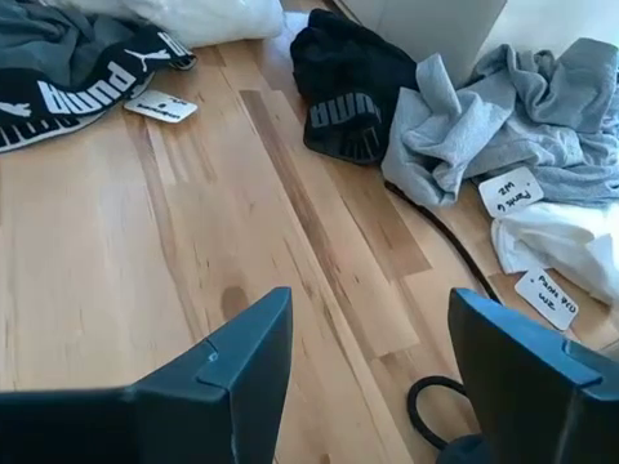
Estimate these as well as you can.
> In this camera frame, is the black garment at (x=351, y=72) above or below where the gripper is pointing, i.e. should it move up or down?
Up
> Is the black garment at (x=351, y=72) still farther away than 0.5 metres along the line the tool tip is pointing?
No
> In which lateral direction, left or right, does the handwritten paper tag at (x=511, y=191) sit relative to the gripper?
Right
> How much further along its pointing direction must the tool tip go to reach the level of the handwritten paper tag at (x=511, y=191)?
0.265 metres
